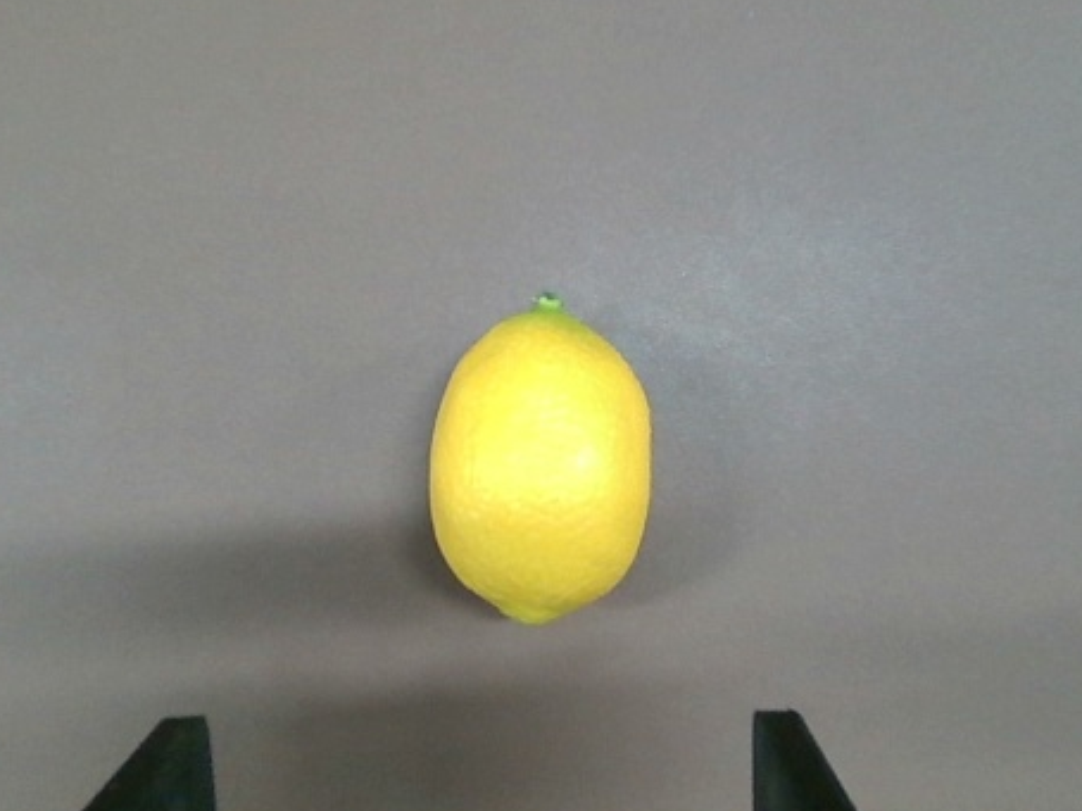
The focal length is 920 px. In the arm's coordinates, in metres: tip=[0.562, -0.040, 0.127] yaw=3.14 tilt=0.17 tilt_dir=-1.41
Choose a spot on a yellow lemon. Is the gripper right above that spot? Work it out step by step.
Yellow lemon: at (543, 426)
Where the gripper would land: (513, 623)
Offset right in the image ≈ 0.010 m
Offset up in the image ≈ 0.055 m
Image right, in the arm's axes = (cos(yaw), sin(yaw)) = (cos(3.14), sin(3.14)) = (-1.000, 0.002)
Image up, in the arm's axes = (-sin(yaw), cos(yaw)) = (-0.002, -1.000)
Move = offset right × image right + offset up × image up = 0.010 × (-1.000, 0.002) + 0.055 × (-0.002, -1.000) = (-0.010, -0.055) m
Target = tip + move = (0.562, -0.040) + (-0.010, -0.055) = (0.552, -0.095) m
Distance to move = √((-0.010)² + (-0.055)²) = 0.056 m
Lined up (within 0.02 m)? 0.056 ≥ 0.02, so no
